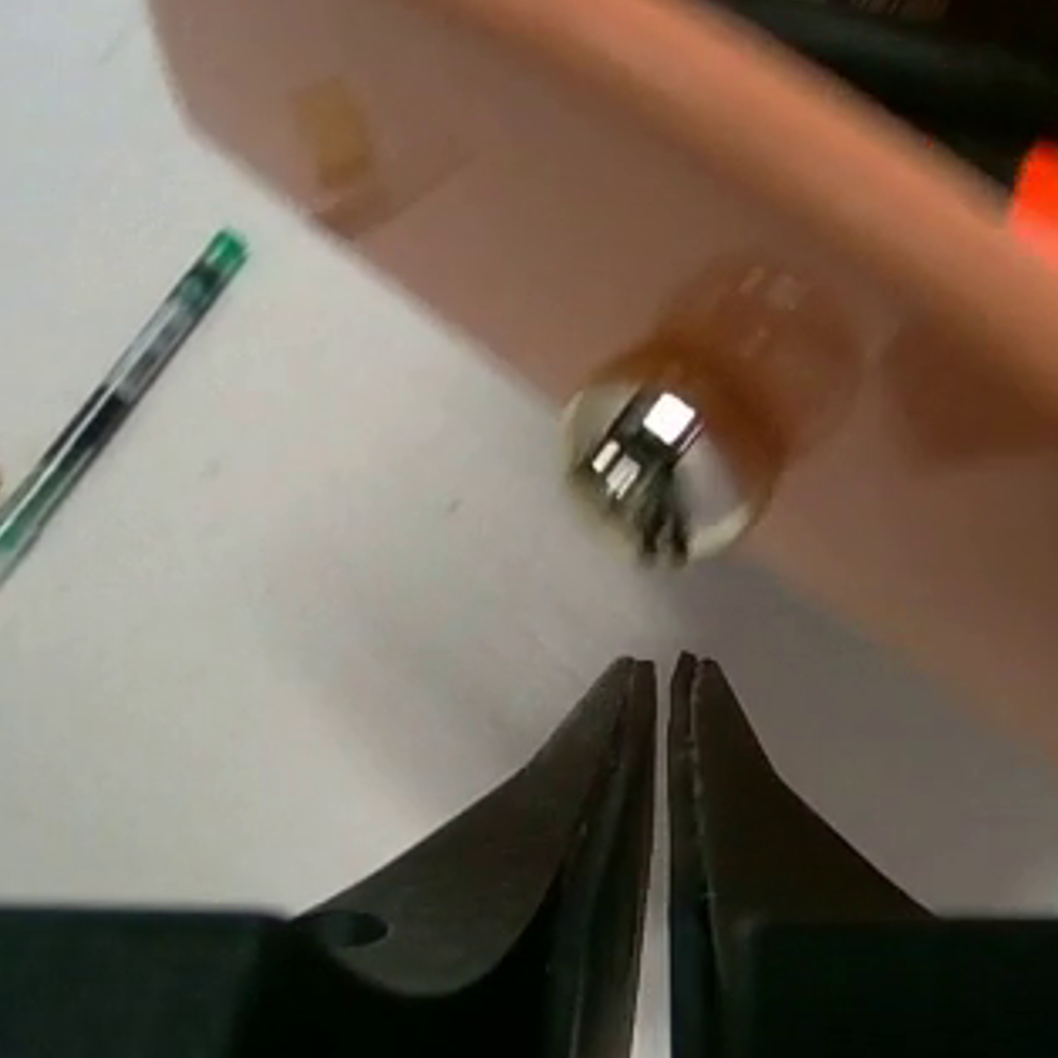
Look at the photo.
How wide should I open the fingers to get around the small metal knob?
0.02 m
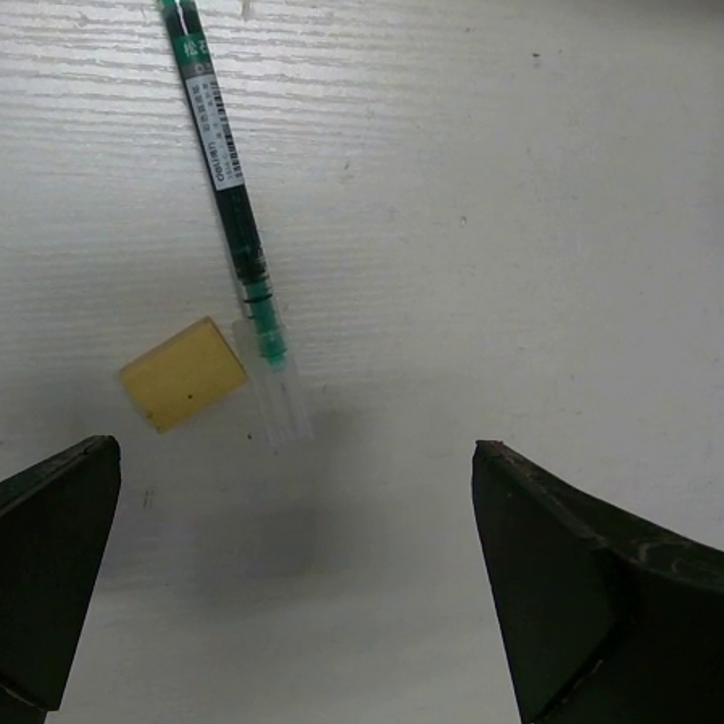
How wide should I open the fingers to get around the tan eraser?
0.03 m
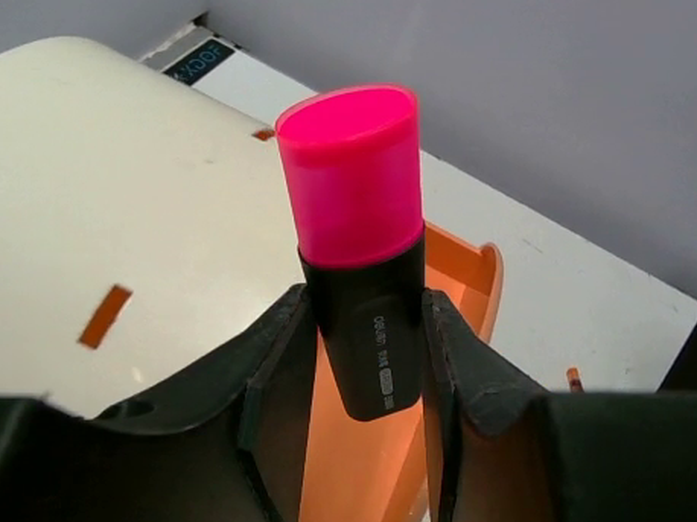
How wide should I open the fingers to get around the pink highlighter?
0.03 m
